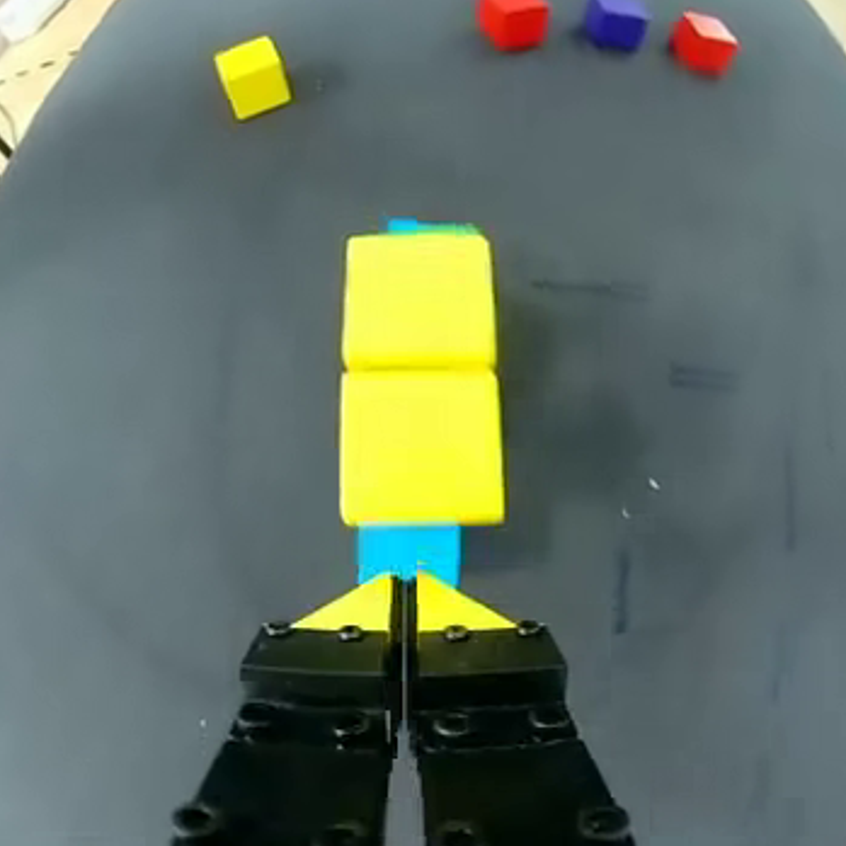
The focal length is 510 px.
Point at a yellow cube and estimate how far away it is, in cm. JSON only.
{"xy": [420, 452], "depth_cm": 9.6}
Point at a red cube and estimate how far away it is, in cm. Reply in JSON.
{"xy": [512, 10], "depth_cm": 22.2}
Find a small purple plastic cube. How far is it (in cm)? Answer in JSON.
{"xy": [614, 15], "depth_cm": 22.5}
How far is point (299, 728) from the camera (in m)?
0.06
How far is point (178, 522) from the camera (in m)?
0.18
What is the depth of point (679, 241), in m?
0.21
